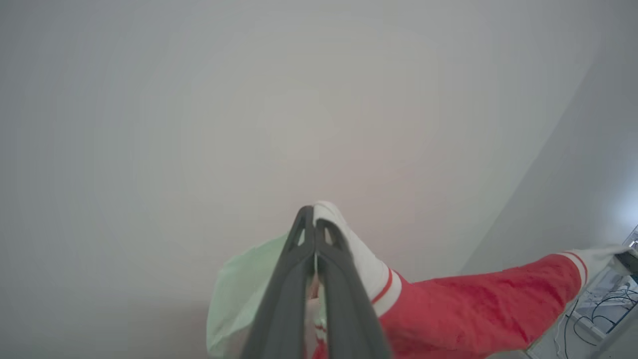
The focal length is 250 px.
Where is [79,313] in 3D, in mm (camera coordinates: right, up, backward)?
(-317, -187, -303)

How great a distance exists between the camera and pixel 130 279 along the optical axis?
0.305 meters

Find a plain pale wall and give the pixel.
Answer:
(249, 99)

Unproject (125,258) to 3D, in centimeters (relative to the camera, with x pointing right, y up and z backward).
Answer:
(-24.2, -10.7, -29.7)

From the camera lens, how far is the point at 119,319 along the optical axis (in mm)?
321

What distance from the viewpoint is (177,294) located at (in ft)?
1.078

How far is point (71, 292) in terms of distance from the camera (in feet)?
0.951

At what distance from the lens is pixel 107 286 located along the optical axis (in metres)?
0.300

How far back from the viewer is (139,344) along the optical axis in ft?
1.126

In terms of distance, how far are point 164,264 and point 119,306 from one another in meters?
0.091

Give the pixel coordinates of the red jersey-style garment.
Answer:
(473,304)

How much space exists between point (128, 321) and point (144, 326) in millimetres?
22

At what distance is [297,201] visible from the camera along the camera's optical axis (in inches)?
13.85

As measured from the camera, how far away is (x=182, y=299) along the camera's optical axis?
1.094ft
